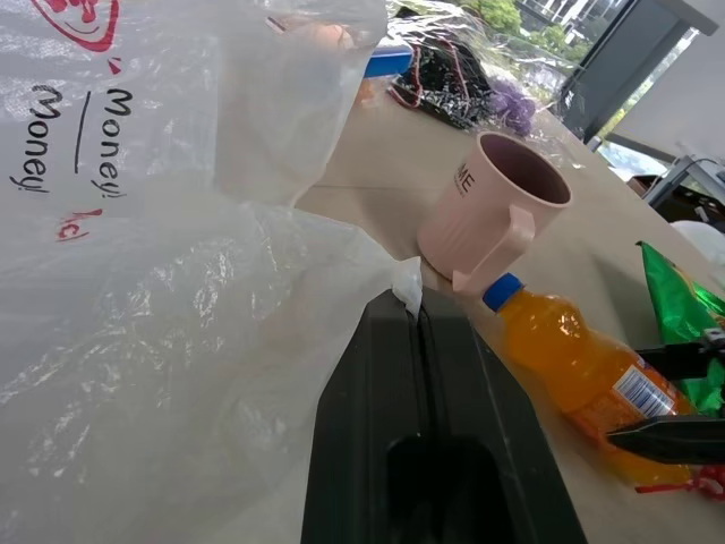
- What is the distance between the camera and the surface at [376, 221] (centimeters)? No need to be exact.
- About 36cm.
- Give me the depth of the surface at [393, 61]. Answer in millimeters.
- About 427mm.
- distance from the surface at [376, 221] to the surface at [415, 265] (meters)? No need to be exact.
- About 0.27m.
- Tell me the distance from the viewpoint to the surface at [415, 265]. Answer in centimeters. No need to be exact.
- About 9cm.
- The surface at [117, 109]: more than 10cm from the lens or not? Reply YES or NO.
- YES.
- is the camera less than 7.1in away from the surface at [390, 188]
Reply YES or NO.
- NO.
